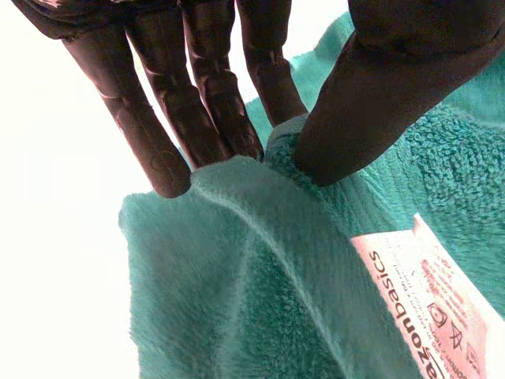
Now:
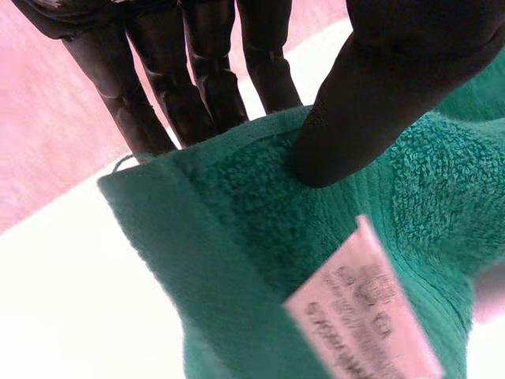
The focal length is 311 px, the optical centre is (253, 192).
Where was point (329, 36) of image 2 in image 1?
out of view
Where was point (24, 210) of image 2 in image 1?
out of view
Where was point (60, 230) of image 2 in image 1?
[6, 169]
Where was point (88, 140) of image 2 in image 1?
[46, 70]
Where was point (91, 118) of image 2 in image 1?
[49, 43]
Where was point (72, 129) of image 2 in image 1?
[26, 53]
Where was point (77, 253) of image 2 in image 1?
[25, 196]
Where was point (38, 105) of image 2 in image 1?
out of view
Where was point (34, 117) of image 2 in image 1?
out of view
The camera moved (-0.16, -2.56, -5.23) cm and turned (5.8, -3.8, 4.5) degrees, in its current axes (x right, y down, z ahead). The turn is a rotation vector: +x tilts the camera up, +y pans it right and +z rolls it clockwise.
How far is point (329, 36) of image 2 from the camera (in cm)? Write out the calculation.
Same point in image 1: out of view, so can't triangulate
Depth by eye ≈ 83.0 cm
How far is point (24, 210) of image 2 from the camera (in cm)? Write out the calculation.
Same point in image 1: out of view, so can't triangulate
Depth by eye ≈ 61.6 cm
